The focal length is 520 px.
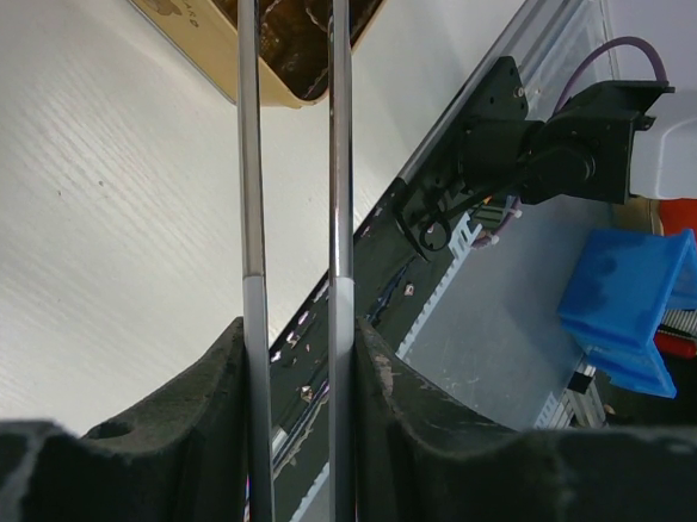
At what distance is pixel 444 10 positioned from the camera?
1.361 feet

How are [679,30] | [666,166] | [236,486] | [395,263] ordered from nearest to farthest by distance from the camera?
[236,486], [666,166], [395,263], [679,30]

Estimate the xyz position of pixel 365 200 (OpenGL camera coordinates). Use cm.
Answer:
(1.2, 4.6, -39.6)

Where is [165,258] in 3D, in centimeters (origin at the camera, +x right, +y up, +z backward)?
(-10.4, 0.2, -28.6)

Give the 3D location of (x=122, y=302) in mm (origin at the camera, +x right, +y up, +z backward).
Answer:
(-124, -23, -273)

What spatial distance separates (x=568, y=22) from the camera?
1.838 feet

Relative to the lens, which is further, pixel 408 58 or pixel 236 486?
pixel 408 58

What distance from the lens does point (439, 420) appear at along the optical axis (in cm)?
7.6

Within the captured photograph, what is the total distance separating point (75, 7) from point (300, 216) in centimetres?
17.8

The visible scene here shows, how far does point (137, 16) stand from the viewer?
248 mm

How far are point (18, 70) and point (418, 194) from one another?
0.958ft

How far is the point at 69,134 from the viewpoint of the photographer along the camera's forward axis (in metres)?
0.24

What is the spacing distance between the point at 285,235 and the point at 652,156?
0.786ft

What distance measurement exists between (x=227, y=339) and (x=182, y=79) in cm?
20.3

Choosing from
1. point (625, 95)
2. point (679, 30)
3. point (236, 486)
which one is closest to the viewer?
point (236, 486)

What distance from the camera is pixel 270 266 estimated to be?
0.34 metres

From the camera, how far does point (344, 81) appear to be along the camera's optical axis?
0.422ft

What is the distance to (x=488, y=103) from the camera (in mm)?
471

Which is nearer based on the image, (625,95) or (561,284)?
(625,95)

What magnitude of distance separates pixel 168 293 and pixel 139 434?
0.786 feet

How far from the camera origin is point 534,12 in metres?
0.51

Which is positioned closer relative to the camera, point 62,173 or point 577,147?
point 62,173

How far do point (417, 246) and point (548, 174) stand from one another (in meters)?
0.12
